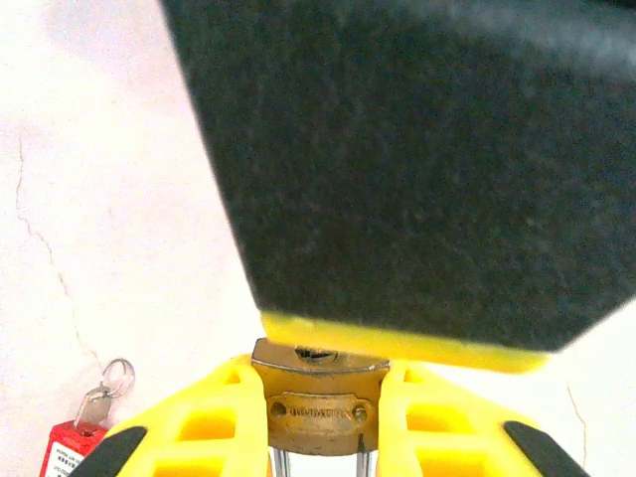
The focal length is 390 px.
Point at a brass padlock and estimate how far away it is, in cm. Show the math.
Position in the image: (316, 413)
Opposite edges: (264, 393), (377, 412)
Size in the image = sqrt((377 - 264)**2 + (412 - 393)**2) = 115 px
Physical size ~ 2.2 cm
Distance = focal length * physical size / size in the image = 390 * 2.2 / 115 = 7.5 cm
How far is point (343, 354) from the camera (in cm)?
8.4
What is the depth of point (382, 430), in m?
0.062
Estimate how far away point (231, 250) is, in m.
0.230
